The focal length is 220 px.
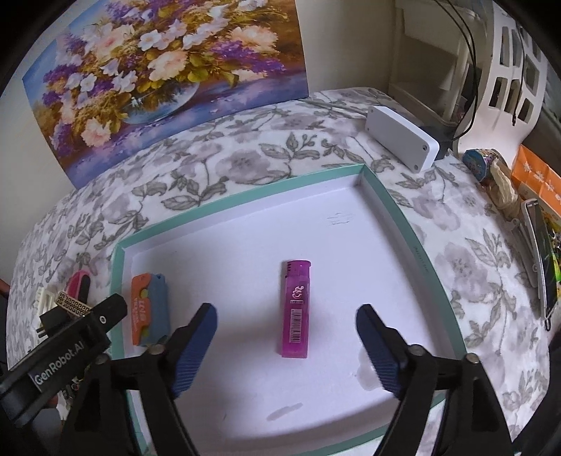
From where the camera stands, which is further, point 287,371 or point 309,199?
point 309,199

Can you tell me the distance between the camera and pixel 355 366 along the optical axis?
145mm

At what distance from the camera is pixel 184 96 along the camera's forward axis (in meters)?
0.291

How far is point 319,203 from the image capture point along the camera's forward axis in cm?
22.0

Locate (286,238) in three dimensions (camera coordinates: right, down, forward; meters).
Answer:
(0.003, -0.008, 0.205)

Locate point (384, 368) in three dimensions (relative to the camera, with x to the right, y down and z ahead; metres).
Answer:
(0.041, 0.049, 0.071)

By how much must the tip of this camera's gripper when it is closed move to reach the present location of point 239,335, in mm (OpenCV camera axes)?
(-38, 37, 37)

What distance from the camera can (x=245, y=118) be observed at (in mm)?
330

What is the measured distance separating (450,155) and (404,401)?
0.372m

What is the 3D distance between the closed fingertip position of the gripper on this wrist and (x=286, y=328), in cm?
3.6

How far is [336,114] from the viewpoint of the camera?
12.31 inches

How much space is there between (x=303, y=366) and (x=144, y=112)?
46.9cm

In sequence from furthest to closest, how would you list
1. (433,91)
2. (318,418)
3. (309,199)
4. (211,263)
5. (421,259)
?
(433,91), (309,199), (211,263), (421,259), (318,418)

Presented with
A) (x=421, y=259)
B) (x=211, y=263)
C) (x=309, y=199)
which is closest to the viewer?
(x=421, y=259)

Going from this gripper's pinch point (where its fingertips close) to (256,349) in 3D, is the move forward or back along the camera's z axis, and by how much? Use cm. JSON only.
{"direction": "forward", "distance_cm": 3.0}

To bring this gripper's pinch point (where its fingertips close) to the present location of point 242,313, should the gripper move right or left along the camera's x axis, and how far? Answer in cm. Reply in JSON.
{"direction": "left", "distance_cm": 3.7}

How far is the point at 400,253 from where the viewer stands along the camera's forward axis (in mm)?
183

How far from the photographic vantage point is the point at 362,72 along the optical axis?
0.368 metres

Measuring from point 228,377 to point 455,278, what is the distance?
0.233 m

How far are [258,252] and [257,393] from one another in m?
0.125

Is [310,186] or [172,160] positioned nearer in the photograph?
[310,186]

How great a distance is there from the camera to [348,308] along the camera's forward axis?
168 millimetres

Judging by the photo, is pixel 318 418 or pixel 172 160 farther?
pixel 172 160

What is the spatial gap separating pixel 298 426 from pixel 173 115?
0.486 m

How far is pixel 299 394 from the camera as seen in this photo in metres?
0.139

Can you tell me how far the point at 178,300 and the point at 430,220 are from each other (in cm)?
27.9

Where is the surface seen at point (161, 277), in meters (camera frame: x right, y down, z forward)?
(-0.120, 0.030, 0.185)
